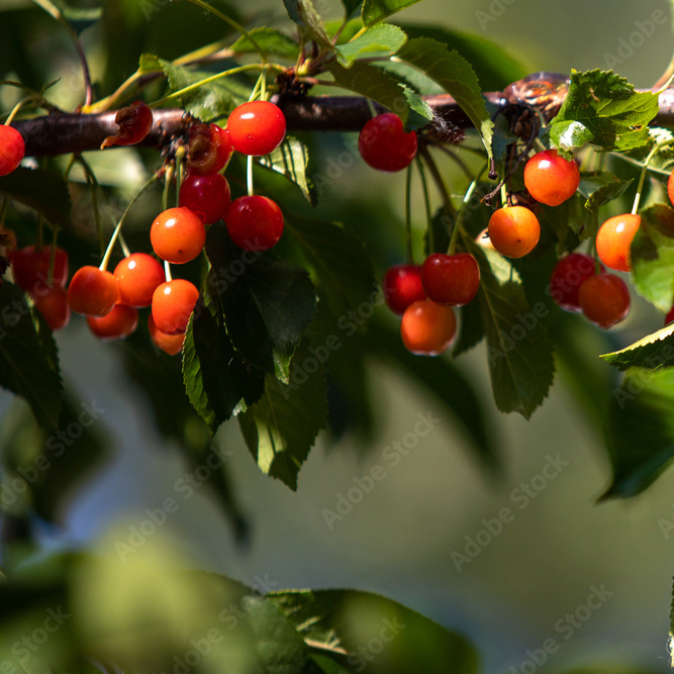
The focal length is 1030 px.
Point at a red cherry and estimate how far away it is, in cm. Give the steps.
Location: (256, 127)
Edge pixels: (229, 134), (285, 119)
Apparent size = sqrt((285 - 229)^2 + (134 - 119)^2) = 58 px
Real size: about 1.7 cm
Depth = focal length * real size / apparent size = 1030 * 1.7 / 58 = 30.2 cm
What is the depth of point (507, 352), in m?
0.362
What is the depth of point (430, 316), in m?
0.362
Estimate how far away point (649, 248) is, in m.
0.271
